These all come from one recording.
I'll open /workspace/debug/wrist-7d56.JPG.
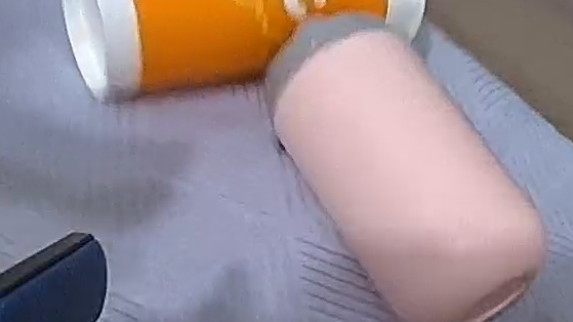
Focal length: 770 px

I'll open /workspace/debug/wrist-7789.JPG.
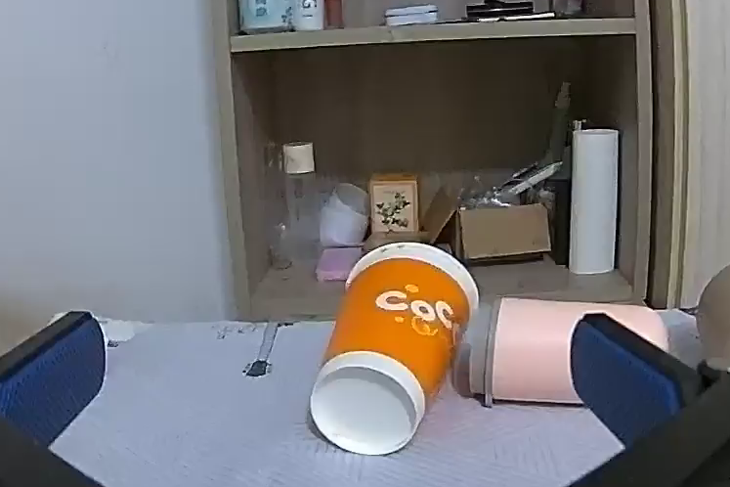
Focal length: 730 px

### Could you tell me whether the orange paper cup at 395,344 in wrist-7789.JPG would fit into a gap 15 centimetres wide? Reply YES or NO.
YES.

